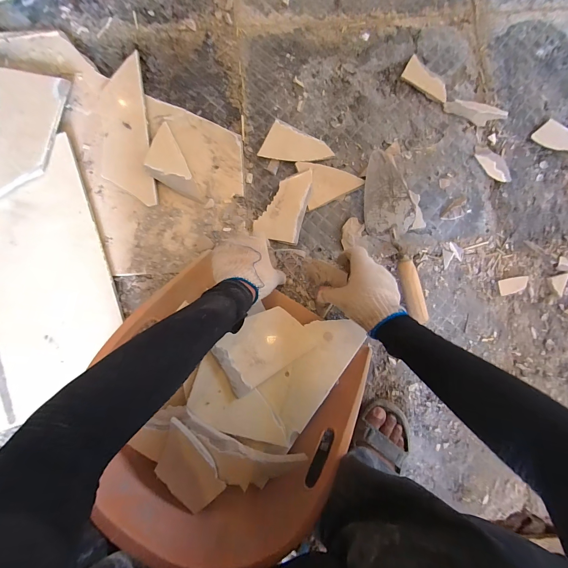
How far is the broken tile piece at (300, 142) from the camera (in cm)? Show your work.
Edge pixels: (271, 126), (333, 156)
Physical size ≈ 13.6 cm
Size in pixels = √((333 - 271)² + (156 - 126)²) = 69 px
Focal length ≈ 280 px
Depth = focal length × physical size / size in pixels = 280 × 13.6 / 69 = 55.2 cm
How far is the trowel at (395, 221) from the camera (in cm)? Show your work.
Edge pixels: (377, 149), (424, 324)
Physical size ≈ 34.0 cm
Size in pixels = √((424 - 377)² + (324 - 149)²) = 181 px
Depth = focal length × physical size / size in pixels = 280 × 34.0 / 181 = 52.6 cm
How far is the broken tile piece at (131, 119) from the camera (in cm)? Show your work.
Edge pixels: (128, 56), (147, 207)
Physical size ≈ 29.2 cm
Size in pixels = √((147 - 128)² + (207 - 56)²) = 152 px
Depth = focal length × physical size / size in pixels = 280 × 29.2 / 152 = 53.8 cm
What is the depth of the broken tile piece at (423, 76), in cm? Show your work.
Edge pixels: (403, 69), (446, 99)
Physical size ≈ 10.5 cm
Size in pixels = √((446 - 403)² + (99 - 69)²) = 52 px
Depth = focal length × physical size / size in pixels = 280 × 10.5 / 52 = 56.5 cm
